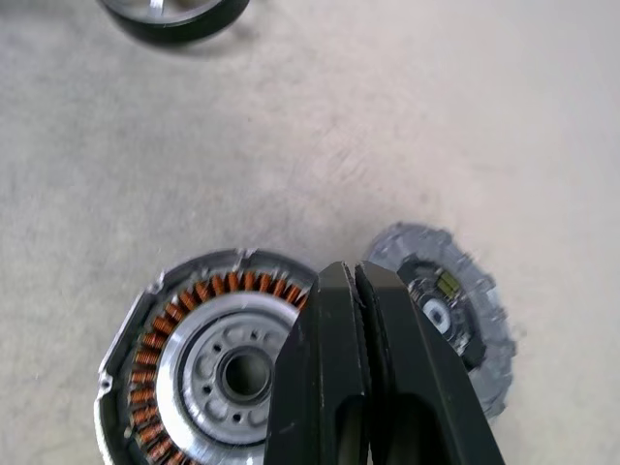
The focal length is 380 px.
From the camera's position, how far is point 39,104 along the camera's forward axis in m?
0.154

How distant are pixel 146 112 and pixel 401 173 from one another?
0.121 metres

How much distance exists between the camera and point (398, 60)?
0.723 feet

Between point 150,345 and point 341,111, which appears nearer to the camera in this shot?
point 150,345

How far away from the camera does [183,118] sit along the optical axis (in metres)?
0.168

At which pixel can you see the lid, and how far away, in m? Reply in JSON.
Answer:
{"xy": [449, 299], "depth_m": 0.157}

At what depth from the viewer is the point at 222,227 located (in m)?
0.155

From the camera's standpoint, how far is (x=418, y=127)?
204mm

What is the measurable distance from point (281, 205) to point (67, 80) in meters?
0.106

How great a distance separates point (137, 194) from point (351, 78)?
4.92 inches

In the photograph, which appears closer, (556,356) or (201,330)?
(201,330)

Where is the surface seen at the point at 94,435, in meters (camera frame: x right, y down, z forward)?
(-0.067, 0.064, 0.119)

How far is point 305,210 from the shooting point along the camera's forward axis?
16.7cm

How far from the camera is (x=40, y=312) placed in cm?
12.5

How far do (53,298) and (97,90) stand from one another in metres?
0.091

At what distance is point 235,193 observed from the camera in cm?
16.1

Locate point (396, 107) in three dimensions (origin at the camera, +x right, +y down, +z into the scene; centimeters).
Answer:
(4.9, -6.8, 20.5)

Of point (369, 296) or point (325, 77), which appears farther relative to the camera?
point (325, 77)
